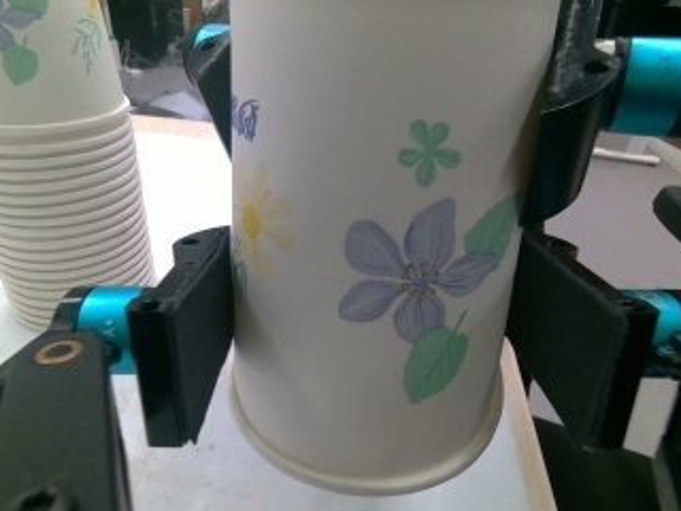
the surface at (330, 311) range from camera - 0.078 metres
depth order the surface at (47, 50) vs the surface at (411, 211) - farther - The surface at (47, 50)
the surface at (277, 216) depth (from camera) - 0.076 metres
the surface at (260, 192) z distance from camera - 0.077 metres
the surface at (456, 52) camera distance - 0.063 metres
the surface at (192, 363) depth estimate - 0.079 metres
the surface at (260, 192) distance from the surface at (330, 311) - 0.023 metres
